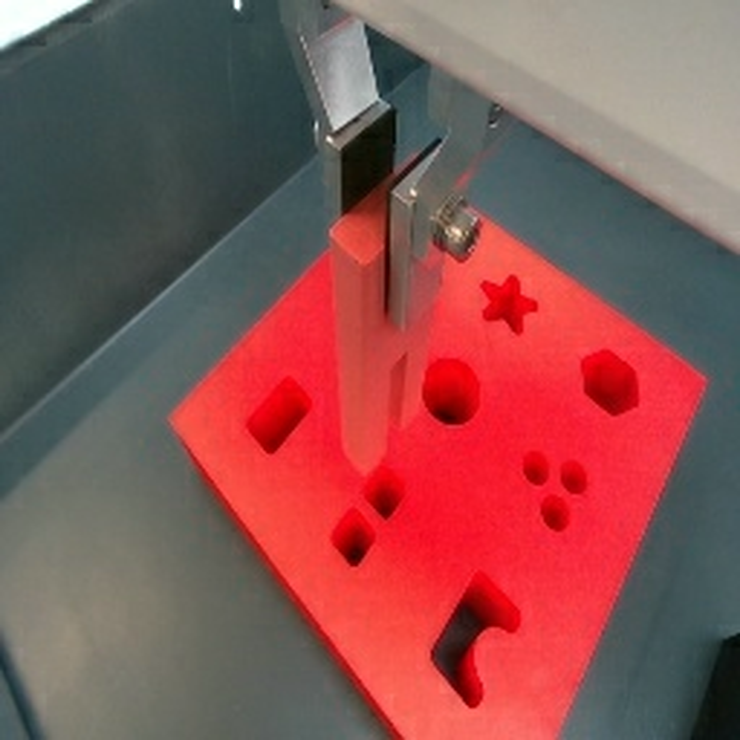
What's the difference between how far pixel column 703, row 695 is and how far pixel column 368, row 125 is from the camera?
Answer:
About 0.117 m.
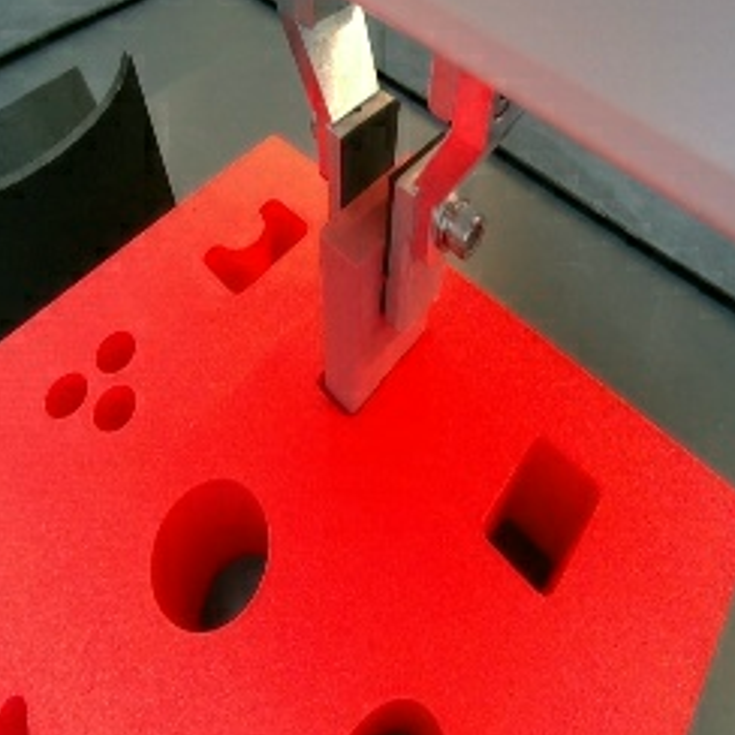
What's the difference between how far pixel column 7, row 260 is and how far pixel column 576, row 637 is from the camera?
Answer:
About 0.097 m.
